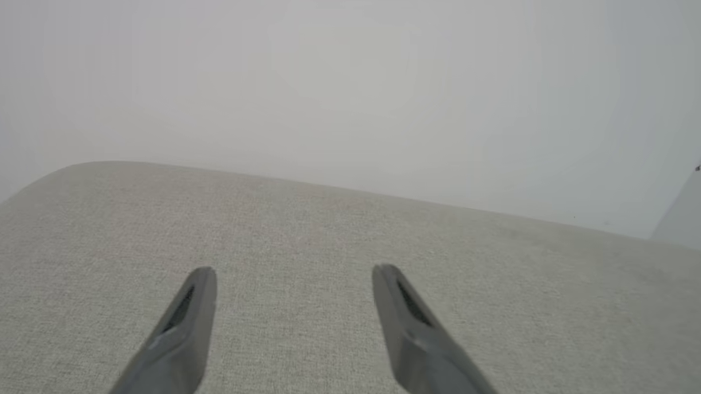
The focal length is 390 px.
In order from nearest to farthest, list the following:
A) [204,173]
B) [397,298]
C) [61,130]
[397,298] → [204,173] → [61,130]

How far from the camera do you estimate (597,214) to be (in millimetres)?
803

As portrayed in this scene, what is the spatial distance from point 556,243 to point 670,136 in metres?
0.445

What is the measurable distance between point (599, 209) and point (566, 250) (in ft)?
1.322

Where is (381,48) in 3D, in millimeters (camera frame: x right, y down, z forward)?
(45, -226, 640)

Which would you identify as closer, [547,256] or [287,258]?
[287,258]

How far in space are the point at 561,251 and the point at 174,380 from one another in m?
0.476

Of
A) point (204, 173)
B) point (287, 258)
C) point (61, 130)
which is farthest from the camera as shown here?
point (61, 130)

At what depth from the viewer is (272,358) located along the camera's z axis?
9.33 inches

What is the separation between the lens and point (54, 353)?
204 millimetres

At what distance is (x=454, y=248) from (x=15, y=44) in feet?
2.367

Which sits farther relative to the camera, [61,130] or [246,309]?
[61,130]

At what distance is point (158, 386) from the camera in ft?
0.208

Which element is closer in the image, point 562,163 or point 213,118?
point 213,118

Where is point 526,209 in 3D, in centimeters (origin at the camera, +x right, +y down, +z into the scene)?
(32.7, 2.6, 78.1)

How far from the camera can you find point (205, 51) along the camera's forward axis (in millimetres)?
611

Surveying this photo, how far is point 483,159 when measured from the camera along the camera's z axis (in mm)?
733

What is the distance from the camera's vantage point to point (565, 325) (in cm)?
33.1

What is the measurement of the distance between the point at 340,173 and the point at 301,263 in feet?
1.297

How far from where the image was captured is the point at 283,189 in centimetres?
48.6

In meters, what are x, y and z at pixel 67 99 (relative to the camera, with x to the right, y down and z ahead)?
(-0.474, -0.167, 0.614)

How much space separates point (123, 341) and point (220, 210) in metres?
0.190

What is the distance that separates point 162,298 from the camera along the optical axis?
0.856ft
